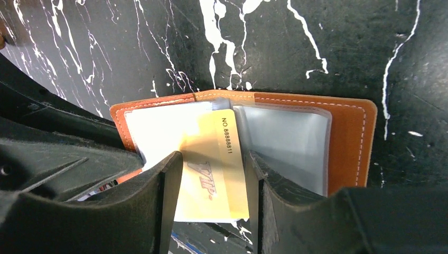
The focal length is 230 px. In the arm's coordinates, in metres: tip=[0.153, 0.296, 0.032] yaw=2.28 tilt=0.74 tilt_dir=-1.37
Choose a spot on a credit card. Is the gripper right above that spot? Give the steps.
Credit card: pixel (216, 175)
Spot straight below the gripper: (212, 156)
Error right in the picture ≈ 0.004 m
Error up in the picture ≈ -0.014 m
Picture right, in the arm's axes = (cos(yaw), sin(yaw)) = (cos(2.28), sin(2.28)) = (-0.651, 0.759)
Picture up, in the arm's axes = (-sin(yaw), cos(yaw)) = (-0.759, -0.651)
Move = error right × picture right + error up × picture up = 0.004 × (-0.651, 0.759) + (-0.014) × (-0.759, -0.651) = (0.008, 0.012) m
New position = tip + move = (0.153, 0.296) + (0.008, 0.012) = (0.161, 0.308) m
Length of the move = √(0.008² + 0.012²) = 0.014 m
Lined up (within 0.02 m)? 0.014 < 0.02, so yes
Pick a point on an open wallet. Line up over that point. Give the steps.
Open wallet: pixel (348, 137)
Spot straight below the gripper: (212, 156)
Error right in the picture ≈ 0.071 m
Error up in the picture ≈ 0.033 m
Picture right, in the arm's axes = (cos(yaw), sin(yaw)) = (cos(2.28), sin(2.28)) = (-0.651, 0.759)
Picture up, in the arm's axes = (-sin(yaw), cos(yaw)) = (-0.759, -0.651)
Move = error right × picture right + error up × picture up = 0.071 × (-0.651, 0.759) + 0.033 × (-0.759, -0.651) = (-0.071, 0.032) m
New position = tip + move = (0.153, 0.296) + (-0.071, 0.032) = (0.082, 0.328) m
Length of the move = √((-0.071)² + 0.032²) = 0.078 m
Already lined up (within 0.02 m)? 0.078 ≥ 0.02, so no
